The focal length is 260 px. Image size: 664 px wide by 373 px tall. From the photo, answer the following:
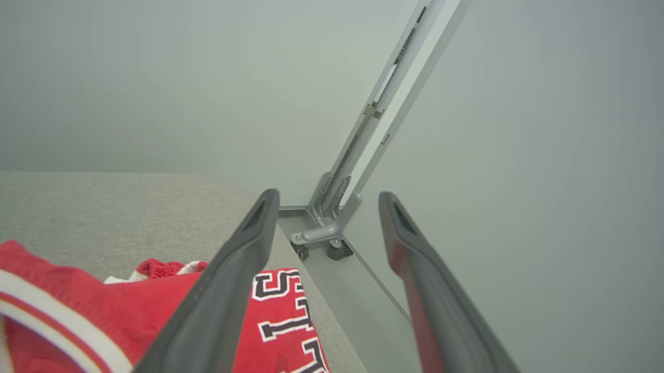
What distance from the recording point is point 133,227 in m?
0.274

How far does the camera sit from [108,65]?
17.34 inches

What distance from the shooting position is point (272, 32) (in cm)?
55.2

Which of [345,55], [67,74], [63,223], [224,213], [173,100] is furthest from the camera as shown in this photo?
[345,55]

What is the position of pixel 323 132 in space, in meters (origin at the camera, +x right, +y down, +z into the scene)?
(-0.017, -0.160, 0.790)

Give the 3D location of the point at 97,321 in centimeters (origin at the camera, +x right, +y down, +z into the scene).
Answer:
(-12.3, 7.3, 13.0)

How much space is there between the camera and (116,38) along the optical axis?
42.6 cm

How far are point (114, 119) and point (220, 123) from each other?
0.200 meters

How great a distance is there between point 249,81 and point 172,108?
0.174m

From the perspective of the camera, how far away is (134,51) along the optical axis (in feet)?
1.473

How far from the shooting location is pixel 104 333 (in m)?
0.128

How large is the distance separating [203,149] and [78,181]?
0.322 meters

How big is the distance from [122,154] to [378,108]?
0.657m

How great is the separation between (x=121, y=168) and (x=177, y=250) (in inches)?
16.23

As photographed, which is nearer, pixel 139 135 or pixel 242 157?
pixel 139 135

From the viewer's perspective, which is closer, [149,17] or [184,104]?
[149,17]

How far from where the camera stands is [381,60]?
2.442 feet

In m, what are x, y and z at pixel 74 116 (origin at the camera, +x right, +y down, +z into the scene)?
(-0.471, -0.125, 0.453)

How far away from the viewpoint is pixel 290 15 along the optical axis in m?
0.550

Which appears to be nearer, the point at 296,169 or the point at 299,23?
the point at 299,23

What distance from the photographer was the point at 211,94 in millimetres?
559

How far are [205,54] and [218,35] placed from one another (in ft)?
0.147

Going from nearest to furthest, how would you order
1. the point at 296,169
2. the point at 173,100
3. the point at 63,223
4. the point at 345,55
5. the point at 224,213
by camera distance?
the point at 63,223 → the point at 224,213 → the point at 173,100 → the point at 345,55 → the point at 296,169
